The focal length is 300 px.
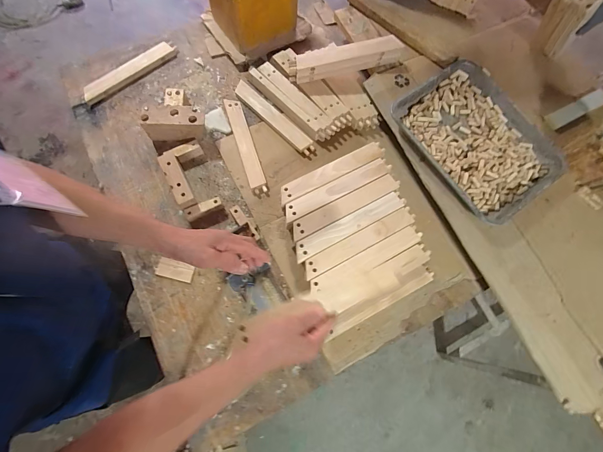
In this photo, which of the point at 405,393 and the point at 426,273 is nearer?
the point at 426,273

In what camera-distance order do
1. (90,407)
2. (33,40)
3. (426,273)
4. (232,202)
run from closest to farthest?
(90,407), (426,273), (232,202), (33,40)

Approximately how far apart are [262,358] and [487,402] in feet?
4.580

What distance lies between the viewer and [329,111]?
0.828 meters

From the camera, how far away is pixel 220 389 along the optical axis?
39.3 cm

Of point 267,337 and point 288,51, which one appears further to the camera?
point 288,51

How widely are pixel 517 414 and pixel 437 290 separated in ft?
3.423

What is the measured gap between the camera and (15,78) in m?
1.465

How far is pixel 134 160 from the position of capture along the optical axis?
79.8 cm

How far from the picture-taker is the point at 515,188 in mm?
740

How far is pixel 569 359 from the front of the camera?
657 millimetres

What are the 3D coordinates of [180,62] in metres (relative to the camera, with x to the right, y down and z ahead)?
(-0.355, -0.480, 0.882)

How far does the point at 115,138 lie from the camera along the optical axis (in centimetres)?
80.8

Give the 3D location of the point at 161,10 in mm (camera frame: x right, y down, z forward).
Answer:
(-761, -1171, 1629)

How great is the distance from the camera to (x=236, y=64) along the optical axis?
2.884 feet

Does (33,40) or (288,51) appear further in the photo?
(33,40)

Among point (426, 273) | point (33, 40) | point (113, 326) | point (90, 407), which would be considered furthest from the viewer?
point (33, 40)

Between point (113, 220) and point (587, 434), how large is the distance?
6.171 ft

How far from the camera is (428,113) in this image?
784 mm

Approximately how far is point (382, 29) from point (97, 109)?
2.716ft

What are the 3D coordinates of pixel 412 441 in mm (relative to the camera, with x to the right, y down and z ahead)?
(455, 882, 1230)

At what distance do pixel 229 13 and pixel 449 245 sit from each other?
2.727ft

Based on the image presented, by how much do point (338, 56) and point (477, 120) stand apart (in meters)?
0.400
